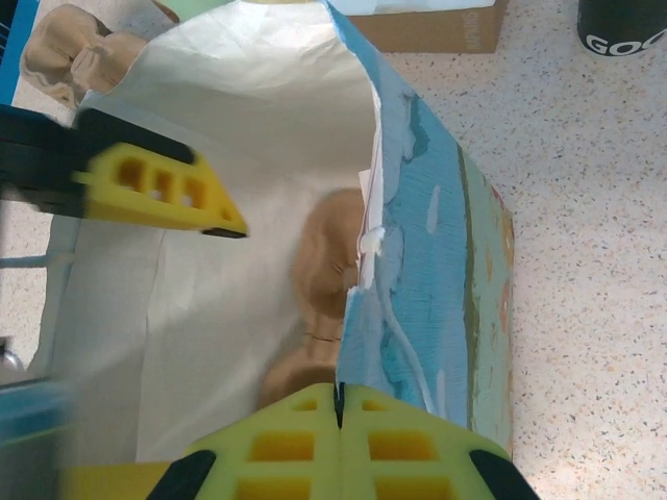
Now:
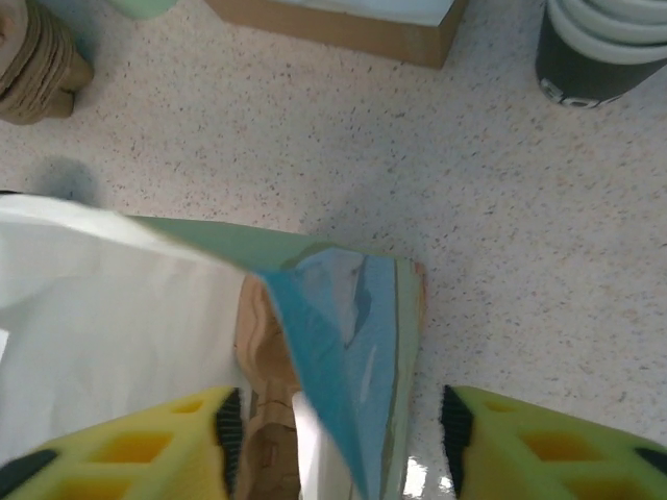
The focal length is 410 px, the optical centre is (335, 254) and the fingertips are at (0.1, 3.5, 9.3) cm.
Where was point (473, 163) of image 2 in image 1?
[536, 118]
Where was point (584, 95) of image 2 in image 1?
[628, 37]
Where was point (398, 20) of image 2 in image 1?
[458, 8]
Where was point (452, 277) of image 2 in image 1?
[534, 216]
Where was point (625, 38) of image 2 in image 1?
out of view
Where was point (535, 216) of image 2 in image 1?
[601, 151]
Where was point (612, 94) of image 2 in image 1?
[654, 30]
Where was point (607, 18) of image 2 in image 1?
out of view
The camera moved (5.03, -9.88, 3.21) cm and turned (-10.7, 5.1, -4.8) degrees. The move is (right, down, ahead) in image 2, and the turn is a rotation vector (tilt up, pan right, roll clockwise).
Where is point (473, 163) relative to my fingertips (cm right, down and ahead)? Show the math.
Match in image 1: (536, 118)
Lens distortion: small
With the camera's turn undone = (536, 118) rotated by (10.7, -5.1, 4.8) degrees = (520, 51)
Disparity in y = 51 - 163 = -112 px
Pixels from centre = 51 - 254 = -203 px
Depth = (focal length × move down - pixels from centre × move ahead) / disparity = (410 × (-9.88) - (-203) × 3.21) / (-112) = (-4050.8 - (-651.63)) / (-112) = -3399.17 / (-112) = 30.3 cm
Right of the camera ≈ 10.4 cm
Down from the camera ≈ -6.8 cm
From the fingertips = (right, down, depth) - fingertips = (10.4, -6.8, 30.3) - (0.1, 3.5, 9.3) = (10.3, -10.3, 21.0) cm
Is that point where the fingertips would close? no
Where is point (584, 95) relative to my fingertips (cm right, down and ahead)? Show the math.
Match in image 1: (628, 37)
Lens distortion: small
With the camera's turn undone = (628, 37) rotated by (10.7, -5.1, 4.8) degrees = (627, -28)
Disparity in y = -28 - 95 = -123 px
Pixels from centre = -28 - 254 = -282 px
Depth = (focal length × move down - pixels from centre × move ahead) / disparity = (410 × (-9.88) - (-282) × 3.21) / (-123) = (-4050.8 - (-905.22)) / (-123) = -3145.58 / (-123) = 25.6 cm
Right of the camera ≈ 15.8 cm
Down from the camera ≈ -10.0 cm
From the fingertips = (right, down, depth) - fingertips = (15.8, -10.0, 25.6) - (0.1, 3.5, 9.3) = (15.7, -13.5, 16.3) cm
Is that point where the fingertips would close? no
